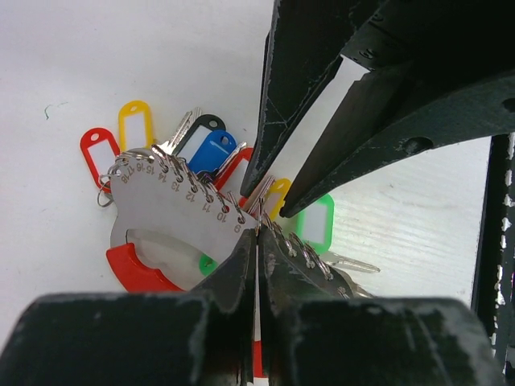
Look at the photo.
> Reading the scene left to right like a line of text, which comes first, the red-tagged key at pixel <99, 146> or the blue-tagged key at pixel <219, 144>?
the red-tagged key
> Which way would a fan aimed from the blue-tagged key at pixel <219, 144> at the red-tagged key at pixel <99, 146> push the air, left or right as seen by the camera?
left
